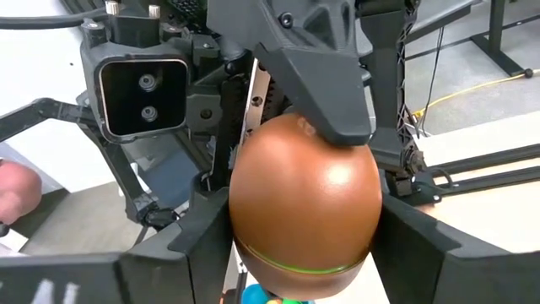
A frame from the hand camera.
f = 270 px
Find the distance between the brown ball at (306, 198) and the camera.
A) 7.3 cm
B) 15.1 cm
C) 30.8 cm
D) 63.2 cm
A)
wrist cam: the brown ball at (306, 198) above or below the jaws' center line, how far
Give it in centimetres.
Up by 1.8 cm
